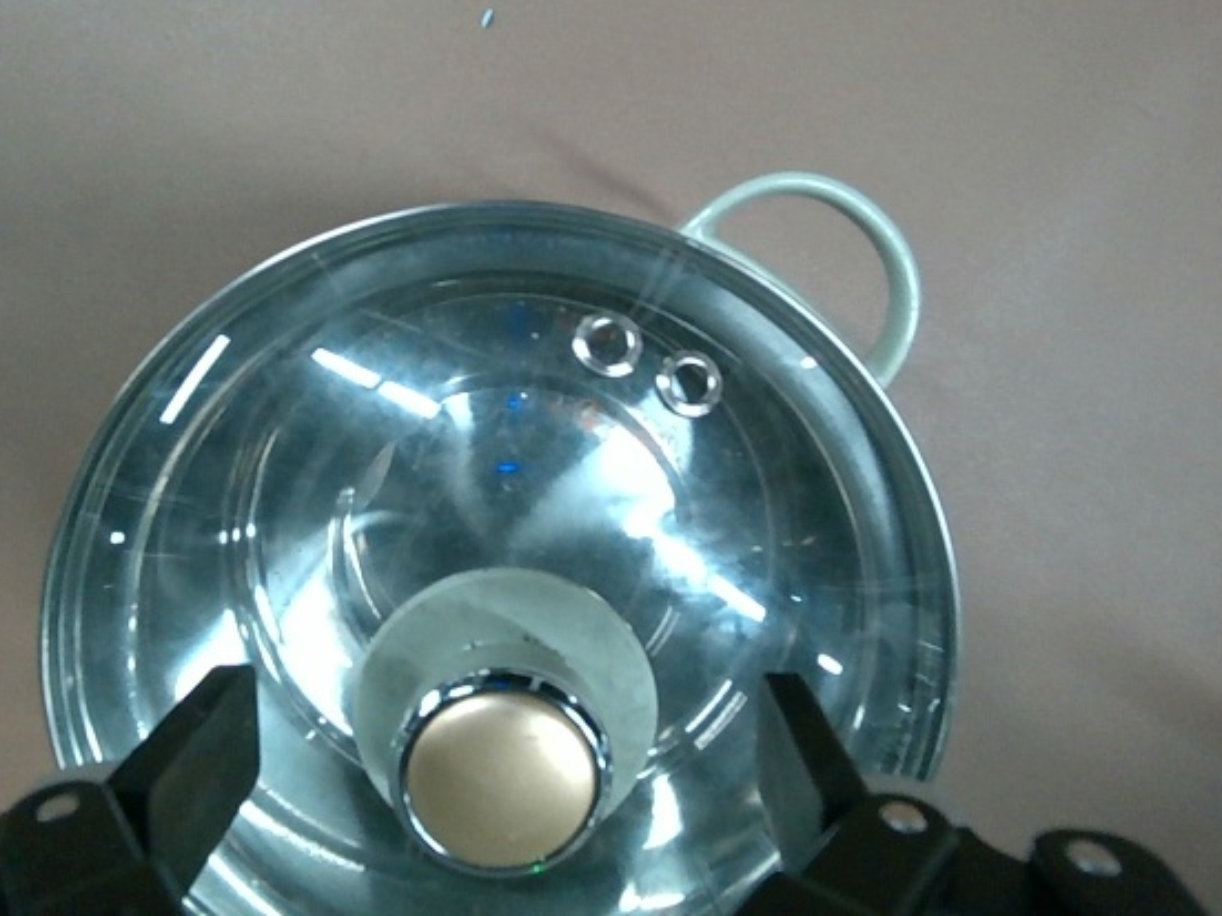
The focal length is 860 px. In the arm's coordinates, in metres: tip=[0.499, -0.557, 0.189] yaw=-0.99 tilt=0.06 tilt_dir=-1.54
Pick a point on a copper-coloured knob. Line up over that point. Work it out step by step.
Copper-coloured knob: pixel (504, 770)
Where the gripper would land: (510, 708)
Gap right in the picture ≈ -0.001 m
Gap up in the picture ≈ -0.012 m
Picture right, in the arm's axes = (cos(yaw), sin(yaw)) = (cos(-0.99), sin(-0.99)) = (0.549, -0.836)
Picture up, in the arm's axes = (-sin(yaw), cos(yaw)) = (0.836, 0.549)
Move = gap right × picture right + gap up × picture up = -0.001 × (0.549, -0.836) + (-0.012) × (0.836, 0.549) = (-0.011, -0.006) m
Target = tip + move = (0.499, -0.557) + (-0.011, -0.006) = (0.488, -0.563) m
Length of the move = √((-0.011)² + (-0.006)²) = 0.013 m
Already lined up (within 0.02 m)? 0.013 < 0.02, so yes
